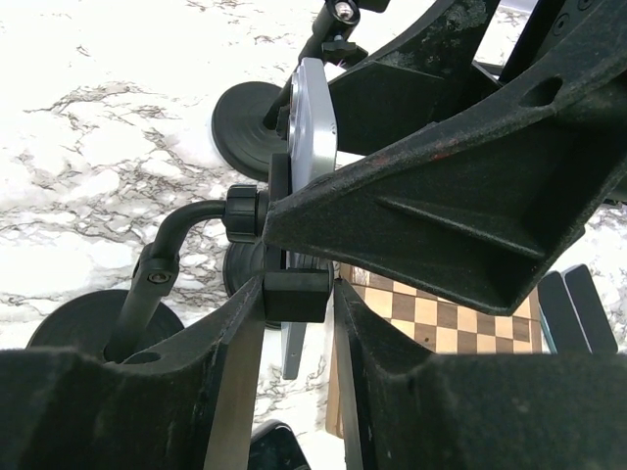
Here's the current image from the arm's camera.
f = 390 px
* **remaining stroke from the fingertips to the chessboard at column 449, row 328:** 119 mm
* **L/R of the chessboard at column 449, row 328 w.r.t. gripper:** right
